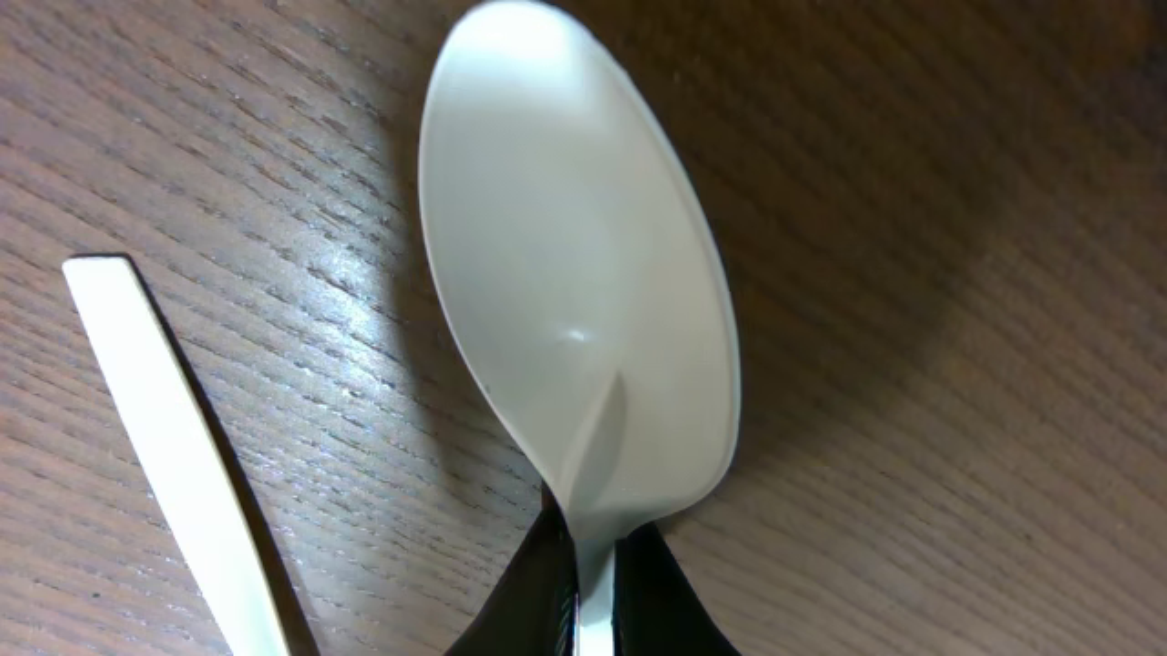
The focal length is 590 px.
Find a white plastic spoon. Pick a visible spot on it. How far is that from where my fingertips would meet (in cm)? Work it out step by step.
Where the fingertips would meet: at (583, 539), depth ≈ 9.5 cm
White plastic spoon: at (577, 265), depth ≈ 7.0 cm
Forward = object depth − fingertip depth = 7.0 − 9.5 = -2.5 cm
Right of the fingertips ≈ 0.0 cm
Down from the fingertips ≈ -4.1 cm
Straight-line distance = √(forward² + right² + down²) = √((-2.5)² + 0.0² + (-4.1)²) = 4.8 cm
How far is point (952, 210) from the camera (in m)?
0.071
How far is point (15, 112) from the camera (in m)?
0.065
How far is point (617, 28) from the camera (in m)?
0.061
